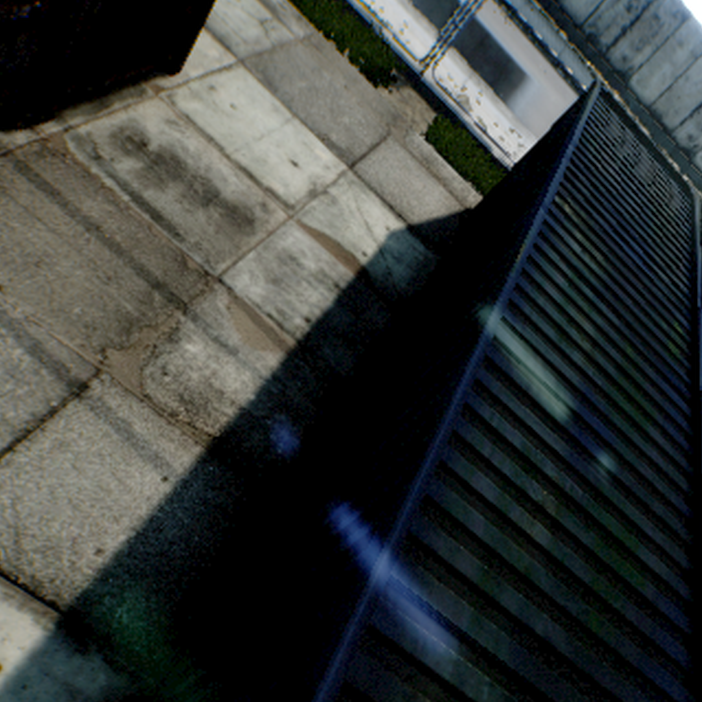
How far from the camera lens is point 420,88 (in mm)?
15407

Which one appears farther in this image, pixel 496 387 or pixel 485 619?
pixel 496 387

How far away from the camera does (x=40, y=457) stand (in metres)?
5.89

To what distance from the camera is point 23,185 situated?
7.54m

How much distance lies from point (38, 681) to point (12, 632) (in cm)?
38

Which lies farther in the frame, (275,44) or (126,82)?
(275,44)

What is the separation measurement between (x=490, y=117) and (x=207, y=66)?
26.0 feet

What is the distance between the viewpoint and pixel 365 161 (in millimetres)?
11845

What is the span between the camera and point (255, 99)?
11.0 metres

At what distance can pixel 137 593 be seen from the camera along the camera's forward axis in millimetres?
5581

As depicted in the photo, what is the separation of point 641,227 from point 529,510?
19.9 feet

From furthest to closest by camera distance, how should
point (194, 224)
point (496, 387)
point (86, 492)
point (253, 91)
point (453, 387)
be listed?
1. point (253, 91)
2. point (194, 224)
3. point (86, 492)
4. point (496, 387)
5. point (453, 387)

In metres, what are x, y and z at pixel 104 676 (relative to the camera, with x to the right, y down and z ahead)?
(-1.73, 2.35, 5.08)

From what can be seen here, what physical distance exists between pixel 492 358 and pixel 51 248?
14.6 ft

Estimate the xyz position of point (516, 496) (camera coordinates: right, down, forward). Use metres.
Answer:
(1.04, 0.91, 4.17)

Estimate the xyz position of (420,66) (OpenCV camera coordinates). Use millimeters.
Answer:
(1609, -5798, 15650)

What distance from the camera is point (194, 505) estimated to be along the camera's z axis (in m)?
6.33

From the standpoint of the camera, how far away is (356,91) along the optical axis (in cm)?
1312

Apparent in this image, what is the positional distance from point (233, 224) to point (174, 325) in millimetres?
1964

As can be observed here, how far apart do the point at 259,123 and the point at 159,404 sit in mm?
5284

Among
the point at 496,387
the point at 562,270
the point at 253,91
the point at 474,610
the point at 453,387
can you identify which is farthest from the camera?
the point at 253,91

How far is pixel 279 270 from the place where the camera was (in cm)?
895
